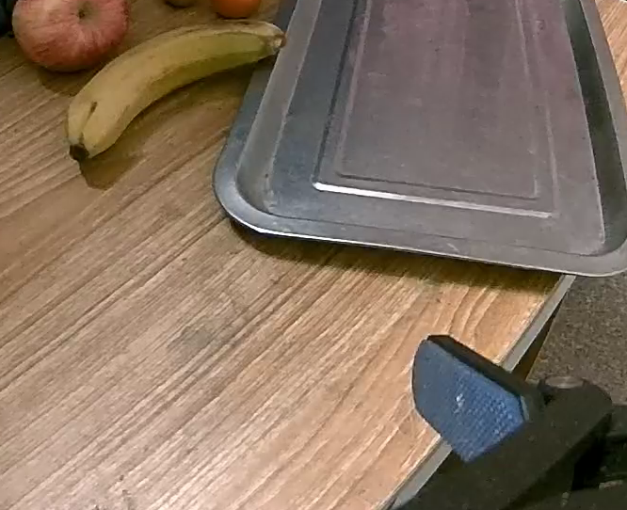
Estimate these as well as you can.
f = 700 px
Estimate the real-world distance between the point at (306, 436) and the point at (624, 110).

~0.238 meters

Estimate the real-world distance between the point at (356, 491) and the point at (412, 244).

~0.107 meters

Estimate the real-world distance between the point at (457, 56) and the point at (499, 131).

~0.067 meters

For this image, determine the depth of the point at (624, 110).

~0.342 meters

